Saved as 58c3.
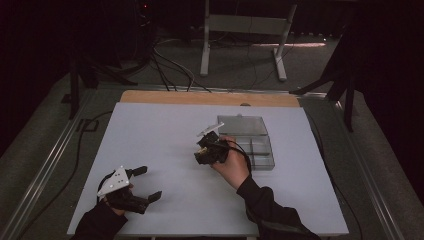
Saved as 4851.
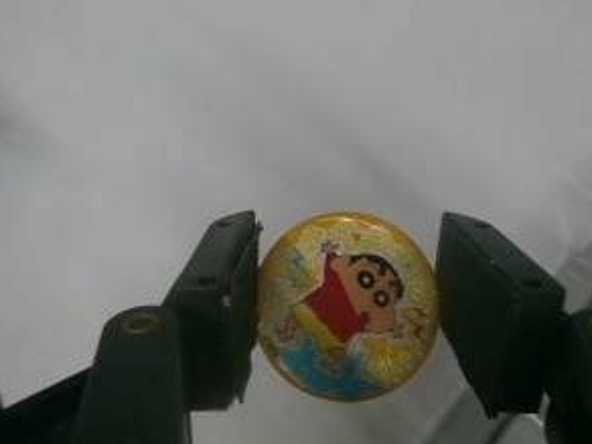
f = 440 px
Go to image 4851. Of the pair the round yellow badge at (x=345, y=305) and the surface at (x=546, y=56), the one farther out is the surface at (x=546, y=56).
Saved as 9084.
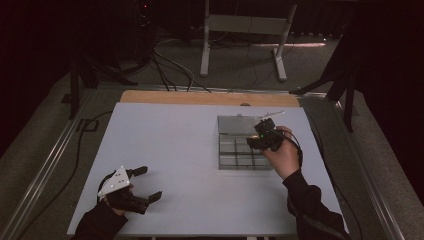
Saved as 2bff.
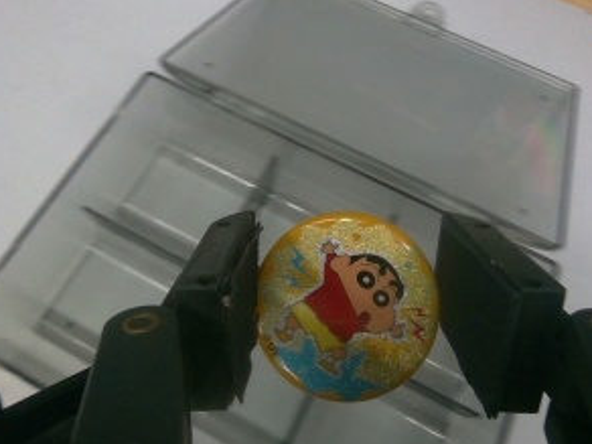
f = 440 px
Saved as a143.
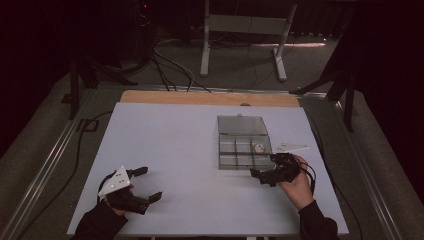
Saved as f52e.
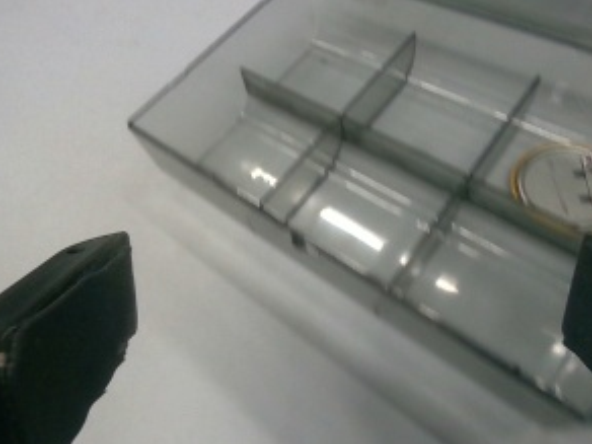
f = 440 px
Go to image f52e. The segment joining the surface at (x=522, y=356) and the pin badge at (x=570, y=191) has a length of 7.0 centimeters.
